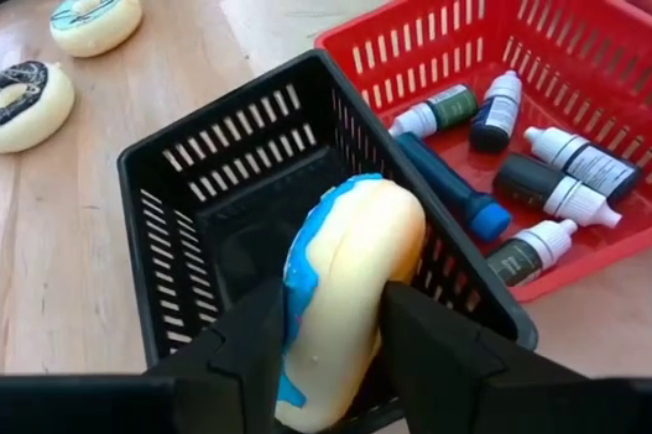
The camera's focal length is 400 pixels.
Must the jaws be moved left so they line up with the red basket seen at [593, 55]?
(1) No
(2) Yes
1
Does the end effector have to travel left to line up with the small white-capped bottle seen at [491, 125]?
(1) No
(2) Yes
1
Determine if the end effector, advanced 43 mm along its pointing direction, would still be short of the red basket.
(1) No
(2) Yes
2
The small white-capped bottle seen at [491, 125]: how far in front of the fingers, along the direction the hand points?
(1) 209 mm
(2) 102 mm
2
